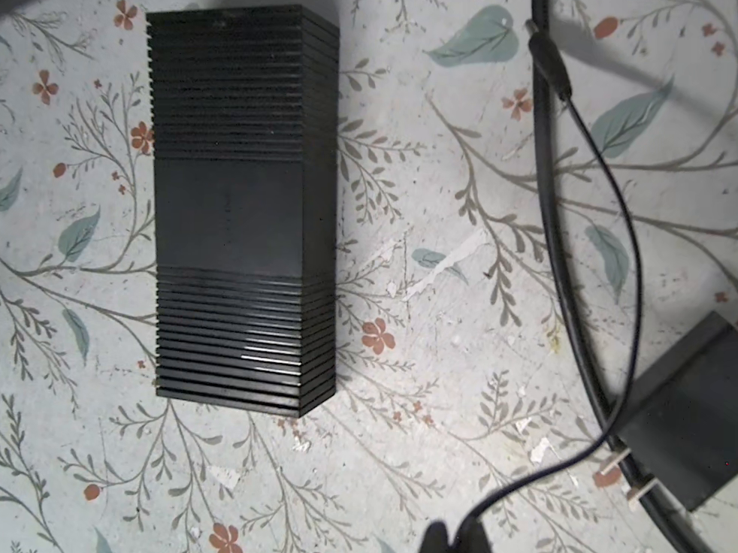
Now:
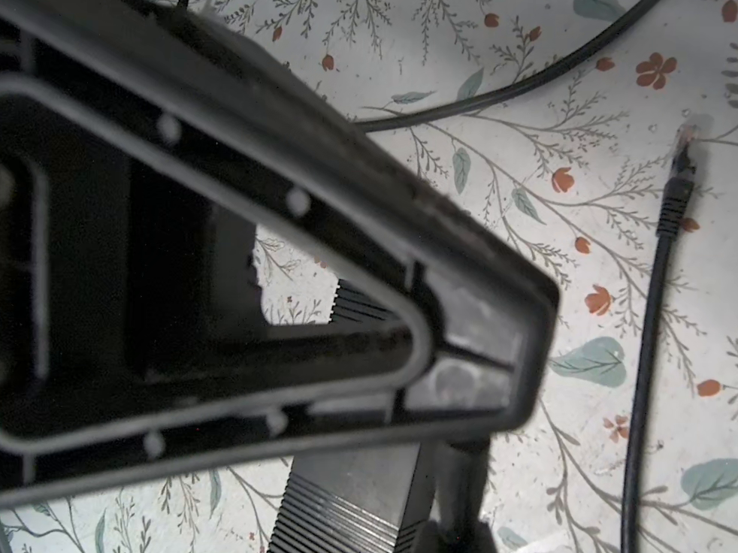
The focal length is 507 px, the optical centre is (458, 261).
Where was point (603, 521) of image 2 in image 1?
[518, 205]
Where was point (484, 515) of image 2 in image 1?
[394, 242]
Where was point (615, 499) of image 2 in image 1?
[527, 179]
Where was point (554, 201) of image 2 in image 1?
out of view
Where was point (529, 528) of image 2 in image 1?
[444, 240]
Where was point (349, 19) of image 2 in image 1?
out of view
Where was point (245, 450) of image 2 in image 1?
moved
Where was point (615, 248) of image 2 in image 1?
out of view
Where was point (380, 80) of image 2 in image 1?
out of view
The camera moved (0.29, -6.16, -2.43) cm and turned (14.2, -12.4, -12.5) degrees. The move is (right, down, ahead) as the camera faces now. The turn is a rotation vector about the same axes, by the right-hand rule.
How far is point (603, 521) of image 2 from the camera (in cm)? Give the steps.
Same point in image 1: (518, 205)
Lens distortion: small, but non-square pixels can throw off triangulation
Depth by eye: about 20.2 cm
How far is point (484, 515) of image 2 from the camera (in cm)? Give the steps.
Same point in image 1: (394, 242)
Lens distortion: small, but non-square pixels can throw off triangulation
Depth by eye: about 22.3 cm
